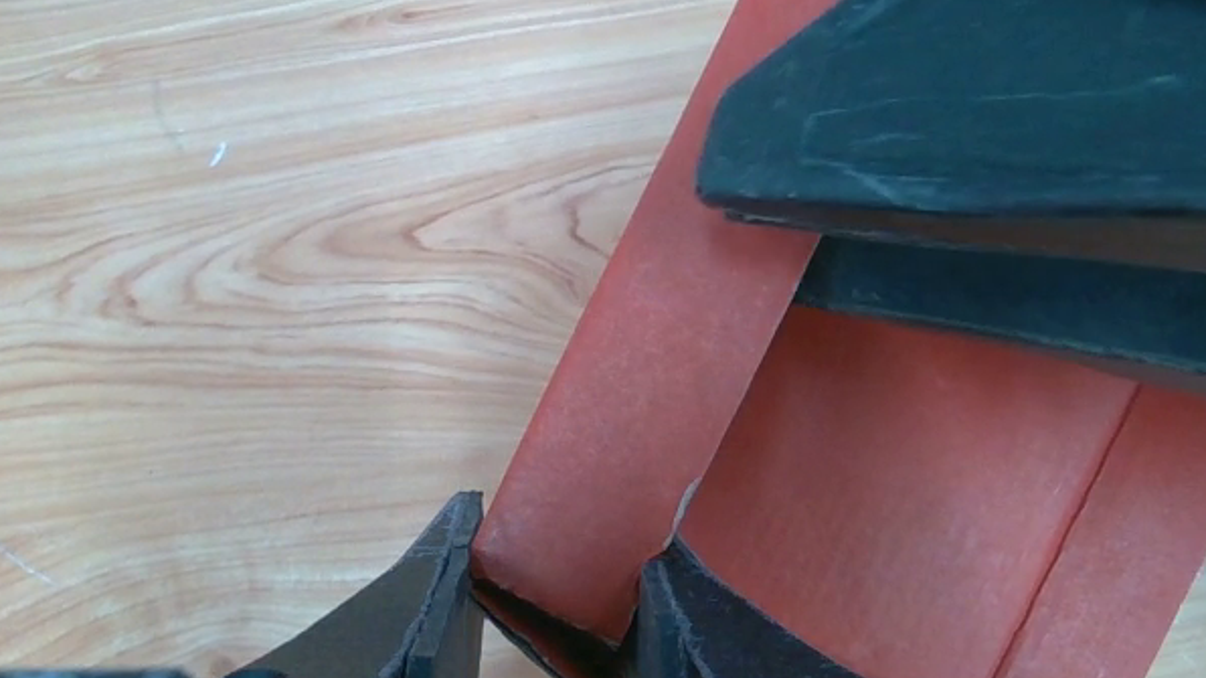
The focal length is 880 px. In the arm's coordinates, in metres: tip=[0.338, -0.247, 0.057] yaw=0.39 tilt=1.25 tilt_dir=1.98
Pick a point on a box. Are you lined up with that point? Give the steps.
Box: at (608, 426)
Going straight down, the gripper lands at: (551, 515)
Offset right in the image ≈ 0.009 m
Offset up in the image ≈ 0.004 m
Image right, in the arm's axes = (cos(yaw), sin(yaw)) = (cos(0.39), sin(0.39)) = (0.925, 0.380)
Image up, in the arm's axes = (-sin(yaw), cos(yaw)) = (-0.380, 0.925)
Move = offset right · image right + offset up · image up = 0.009 · (0.925, 0.380) + 0.004 · (-0.380, 0.925) = (0.007, 0.007) m
New position = tip + move = (0.338, -0.247) + (0.007, 0.007) = (0.345, -0.240) m
Distance to move = √(0.007² + 0.007²) = 0.010 m
Lined up (within 0.02 m)? 0.010 < 0.02, so yes
